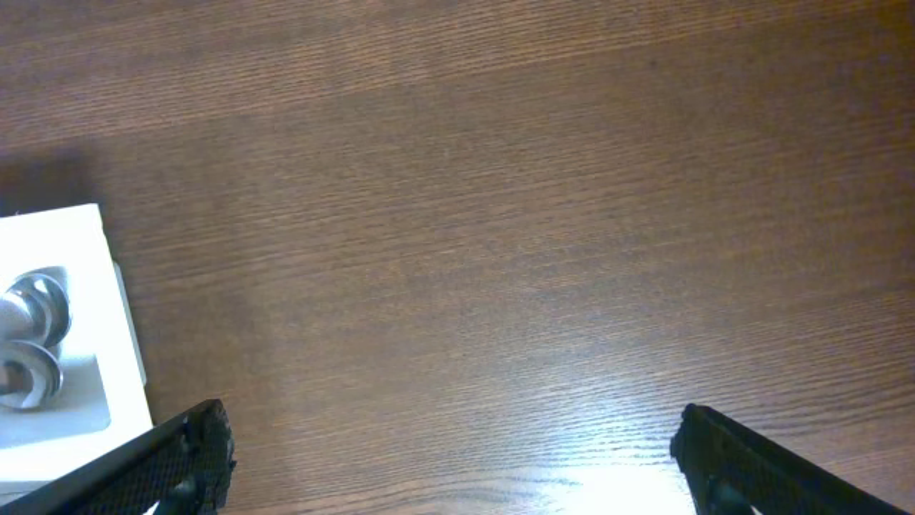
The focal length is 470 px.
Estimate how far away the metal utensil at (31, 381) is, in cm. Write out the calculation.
Physical size ≈ 3.5 cm
Edge pixels: (31, 344), (31, 408)
Size in pixels = 408 − 344 = 64 px
Distance from the camera = focal length × physical size / size in pixels = 470 × 3.5 / 64 = 25.7 cm
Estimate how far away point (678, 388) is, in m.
0.303
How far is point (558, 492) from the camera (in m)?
0.302
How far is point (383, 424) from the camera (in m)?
0.295
